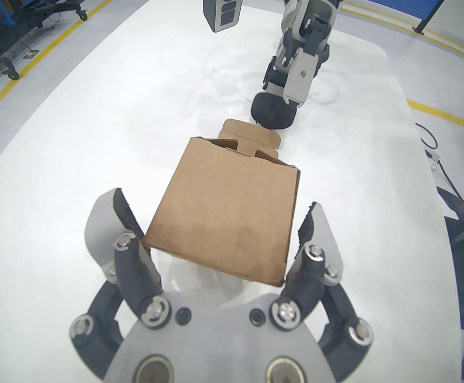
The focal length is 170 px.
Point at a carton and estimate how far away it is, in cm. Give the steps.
Position in the image: (225, 209)
Edges: (172, 176), (292, 216)
Size in the image = sqrt((292 - 172)^2 + (216 - 176)^2) = 126 px
Real size ≈ 8.3 cm
Depth = focal length * real size / size in the image = 170 * 8.3 / 126 = 11.2 cm
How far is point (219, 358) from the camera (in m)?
0.049
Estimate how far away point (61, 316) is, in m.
0.140
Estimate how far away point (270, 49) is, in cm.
32.7
